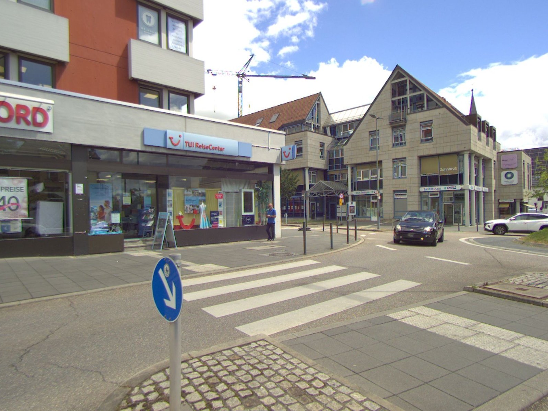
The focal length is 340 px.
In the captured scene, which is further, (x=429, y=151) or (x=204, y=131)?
(x=429, y=151)

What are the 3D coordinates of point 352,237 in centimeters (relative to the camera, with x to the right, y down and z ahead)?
(373, 147, 1632)

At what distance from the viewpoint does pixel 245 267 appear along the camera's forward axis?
8.53 meters

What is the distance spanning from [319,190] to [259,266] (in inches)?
1442

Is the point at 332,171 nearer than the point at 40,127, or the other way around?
the point at 40,127

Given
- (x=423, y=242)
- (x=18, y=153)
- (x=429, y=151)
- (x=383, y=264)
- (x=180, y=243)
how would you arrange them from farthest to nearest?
1. (x=429, y=151)
2. (x=423, y=242)
3. (x=180, y=243)
4. (x=18, y=153)
5. (x=383, y=264)

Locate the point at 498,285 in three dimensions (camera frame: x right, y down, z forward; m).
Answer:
(4.03, 1.38, 6.21)

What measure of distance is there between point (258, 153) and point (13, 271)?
10.3 m

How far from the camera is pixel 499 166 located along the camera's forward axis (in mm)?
41787

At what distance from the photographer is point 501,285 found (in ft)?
20.6

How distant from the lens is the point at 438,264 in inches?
354

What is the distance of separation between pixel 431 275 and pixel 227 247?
7071mm

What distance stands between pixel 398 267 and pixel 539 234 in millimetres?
12100

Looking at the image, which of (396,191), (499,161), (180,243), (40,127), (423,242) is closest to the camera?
(40,127)

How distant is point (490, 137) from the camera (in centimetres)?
4170

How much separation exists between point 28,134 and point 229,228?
7953 mm

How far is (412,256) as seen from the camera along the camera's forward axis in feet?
34.9

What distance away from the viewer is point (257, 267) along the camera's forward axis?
27.4 ft

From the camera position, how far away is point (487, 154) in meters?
39.3

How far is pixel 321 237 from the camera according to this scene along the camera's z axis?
629 inches

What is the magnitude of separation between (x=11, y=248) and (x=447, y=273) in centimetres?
1173

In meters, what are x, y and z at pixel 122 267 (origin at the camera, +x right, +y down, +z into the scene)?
(-3.78, 1.49, 8.26)
